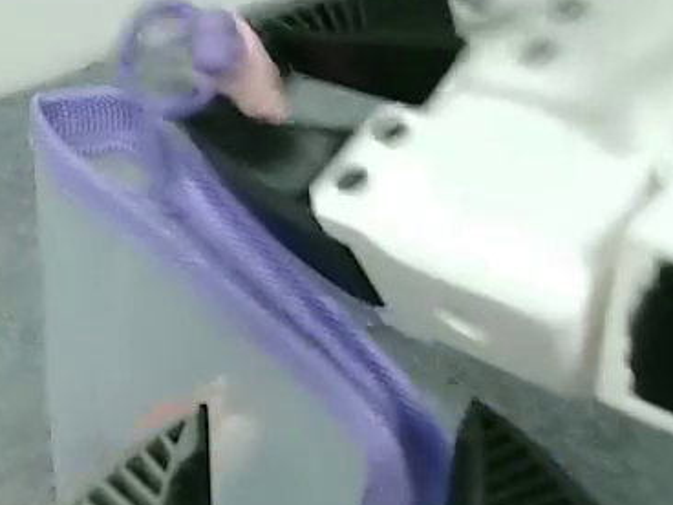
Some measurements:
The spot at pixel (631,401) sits 12.4 cm from the camera.
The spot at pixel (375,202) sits 13.3 cm from the camera.
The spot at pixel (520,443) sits 11.9 cm from the camera.
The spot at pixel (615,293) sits 11.5 cm from the camera.
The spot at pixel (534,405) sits 40.5 cm from the camera.
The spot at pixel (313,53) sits 17.7 cm from the camera.
